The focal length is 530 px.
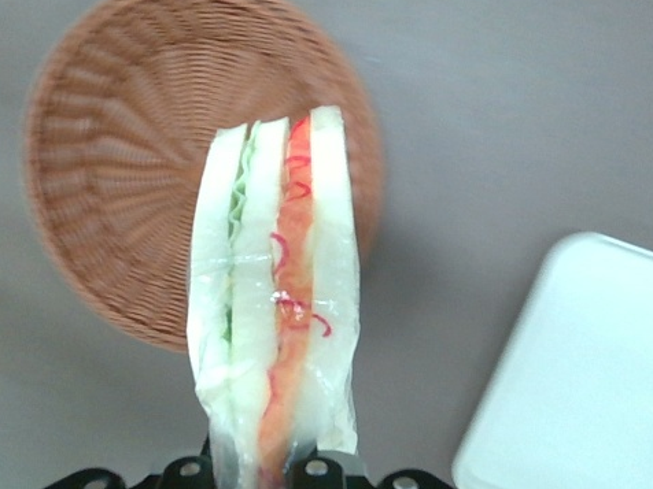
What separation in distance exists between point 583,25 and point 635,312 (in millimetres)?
233

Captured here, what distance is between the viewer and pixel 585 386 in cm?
46.1

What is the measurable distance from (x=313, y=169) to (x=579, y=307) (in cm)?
35.8

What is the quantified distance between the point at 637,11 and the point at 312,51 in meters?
0.245

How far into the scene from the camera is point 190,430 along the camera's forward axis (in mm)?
520

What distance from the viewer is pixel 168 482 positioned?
11.0 centimetres

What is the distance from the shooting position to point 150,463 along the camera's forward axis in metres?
0.533

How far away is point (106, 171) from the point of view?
46.5 cm

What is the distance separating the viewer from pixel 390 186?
450 mm

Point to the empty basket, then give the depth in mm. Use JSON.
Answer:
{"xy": [126, 154], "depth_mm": 460}

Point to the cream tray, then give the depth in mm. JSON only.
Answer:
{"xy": [615, 399], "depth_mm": 460}

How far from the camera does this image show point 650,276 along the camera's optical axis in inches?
17.21

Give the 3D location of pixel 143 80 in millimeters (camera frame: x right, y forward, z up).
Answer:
(-154, 444, 138)

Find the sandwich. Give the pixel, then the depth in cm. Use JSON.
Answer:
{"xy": [276, 315], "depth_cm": 14.4}

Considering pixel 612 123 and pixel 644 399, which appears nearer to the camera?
pixel 612 123

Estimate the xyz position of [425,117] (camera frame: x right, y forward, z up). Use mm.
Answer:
(80, 435, 103)

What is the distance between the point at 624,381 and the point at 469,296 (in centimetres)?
15.0

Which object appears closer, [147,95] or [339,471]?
[339,471]

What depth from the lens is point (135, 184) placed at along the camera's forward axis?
46.4cm

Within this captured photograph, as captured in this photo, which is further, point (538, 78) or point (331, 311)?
point (538, 78)
